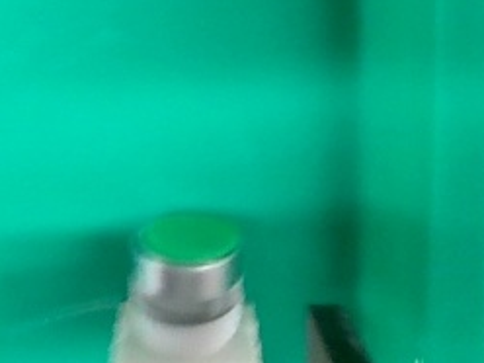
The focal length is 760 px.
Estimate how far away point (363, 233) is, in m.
0.201
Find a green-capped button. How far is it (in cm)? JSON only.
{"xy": [190, 356], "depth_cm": 18.7}
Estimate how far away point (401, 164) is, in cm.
18.1
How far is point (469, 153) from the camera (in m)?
0.167
